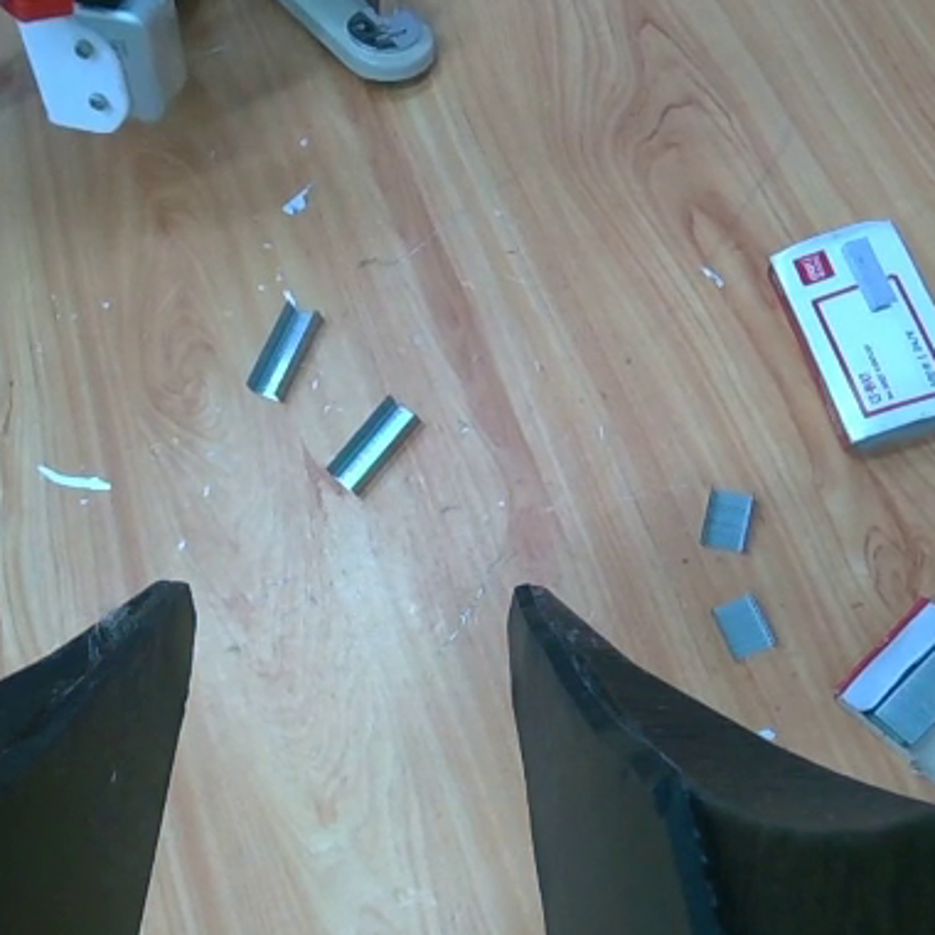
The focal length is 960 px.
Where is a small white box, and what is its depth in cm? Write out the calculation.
Pixel: (879, 348)
Edges: (828, 235), (919, 434)
Size in the image = √((919 - 828)² + (434 - 235)²) = 219 px
True size ≈ 7.0 cm
Depth = focal length · true size / size in the image = 960 · 7.0 / 219 = 30.7 cm
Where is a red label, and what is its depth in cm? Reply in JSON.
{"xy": [815, 266], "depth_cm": 30.2}
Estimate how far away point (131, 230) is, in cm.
39.3
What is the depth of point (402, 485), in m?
0.329
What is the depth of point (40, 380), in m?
0.381
